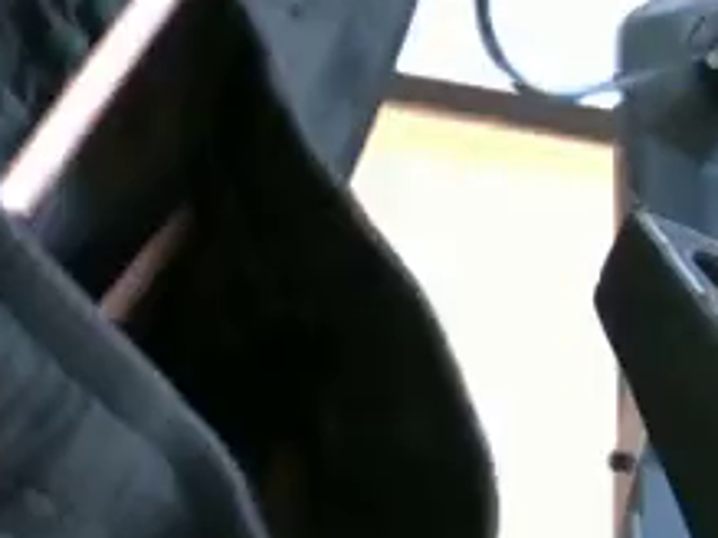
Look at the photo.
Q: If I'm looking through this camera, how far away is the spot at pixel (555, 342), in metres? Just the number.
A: 1.71
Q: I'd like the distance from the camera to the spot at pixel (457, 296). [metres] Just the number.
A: 1.71
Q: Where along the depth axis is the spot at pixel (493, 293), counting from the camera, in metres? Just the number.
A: 1.74
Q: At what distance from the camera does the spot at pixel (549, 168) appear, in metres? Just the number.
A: 1.91
